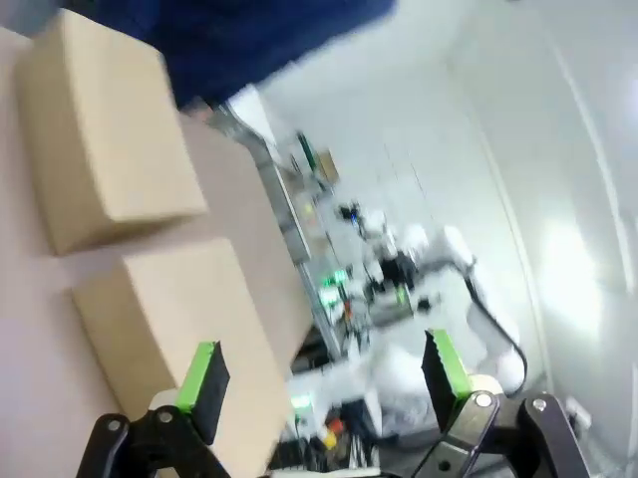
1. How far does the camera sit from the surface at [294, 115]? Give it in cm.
361.6
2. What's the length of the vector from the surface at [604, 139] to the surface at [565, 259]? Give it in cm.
126.3
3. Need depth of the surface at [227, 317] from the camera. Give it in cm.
41.2
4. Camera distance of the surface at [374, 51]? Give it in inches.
115.2
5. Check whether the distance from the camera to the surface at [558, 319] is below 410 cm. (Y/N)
Y
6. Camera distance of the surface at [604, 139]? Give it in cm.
170.0
